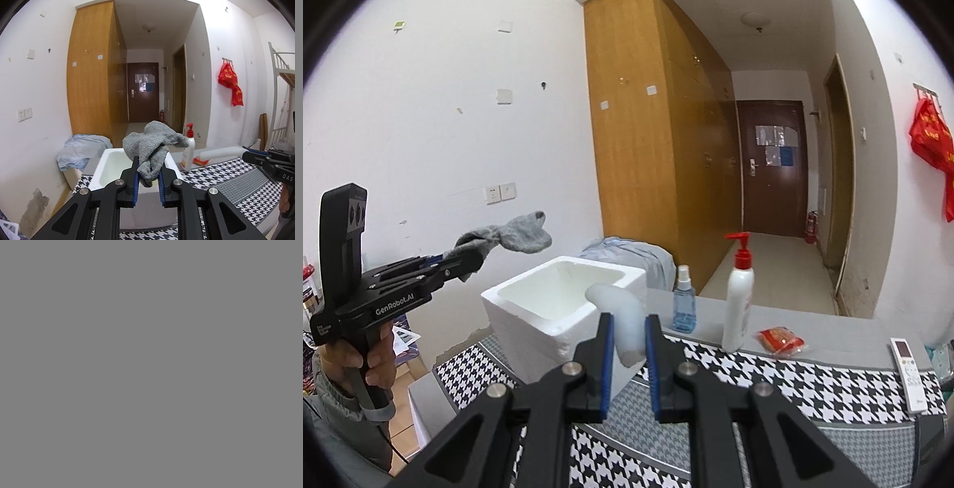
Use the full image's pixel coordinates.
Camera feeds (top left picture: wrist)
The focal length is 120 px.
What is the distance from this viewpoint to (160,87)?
12.555 ft

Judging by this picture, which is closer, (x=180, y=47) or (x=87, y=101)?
(x=87, y=101)

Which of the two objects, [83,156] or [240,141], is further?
[240,141]

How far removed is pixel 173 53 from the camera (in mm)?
2524

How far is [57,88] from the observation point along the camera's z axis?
102.5cm

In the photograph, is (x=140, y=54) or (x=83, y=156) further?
(x=140, y=54)

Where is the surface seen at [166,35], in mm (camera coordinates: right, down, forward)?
(460, -2147, 2370)

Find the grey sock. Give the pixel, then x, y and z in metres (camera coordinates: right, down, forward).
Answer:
[153,147], at (0.005, 0.025, 0.107)

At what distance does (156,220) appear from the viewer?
0.189m

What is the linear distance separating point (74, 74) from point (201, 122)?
1864mm

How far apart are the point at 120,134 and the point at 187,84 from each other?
154.1 centimetres

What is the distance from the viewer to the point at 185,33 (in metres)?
1.723

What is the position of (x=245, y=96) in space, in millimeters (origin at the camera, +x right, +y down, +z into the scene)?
(1525, -416, 1343)

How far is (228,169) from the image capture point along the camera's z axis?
406mm

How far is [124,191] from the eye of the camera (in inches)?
2.78

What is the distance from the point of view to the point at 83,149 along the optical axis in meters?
1.107

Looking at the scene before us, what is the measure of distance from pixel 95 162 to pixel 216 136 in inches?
61.72

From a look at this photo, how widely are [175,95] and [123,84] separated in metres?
1.372
